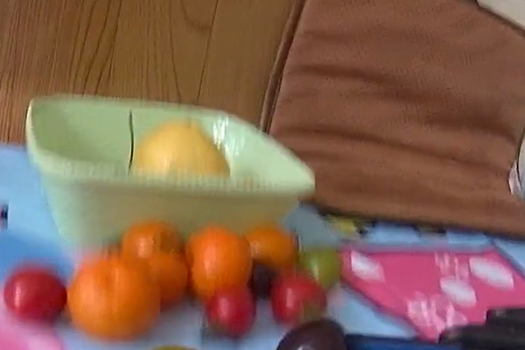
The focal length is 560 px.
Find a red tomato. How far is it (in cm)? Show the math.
Position in the image: (34, 293)
Edges: (3, 291), (66, 295)
Size in pixels = sqrt((66 - 3)^2 + (295 - 291)^2) = 63 px
True size ≈ 2.9 cm
Depth = focal length * true size / size in pixels = 560 * 2.9 / 63 = 25.8 cm
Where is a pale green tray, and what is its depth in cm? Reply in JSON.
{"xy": [76, 140], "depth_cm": 42.9}
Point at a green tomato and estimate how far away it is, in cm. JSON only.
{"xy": [322, 265], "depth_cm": 31.4}
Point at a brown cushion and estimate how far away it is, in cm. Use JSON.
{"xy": [402, 89], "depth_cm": 55.1}
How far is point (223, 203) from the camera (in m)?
0.311
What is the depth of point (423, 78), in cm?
55.0
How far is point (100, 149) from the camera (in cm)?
43.8
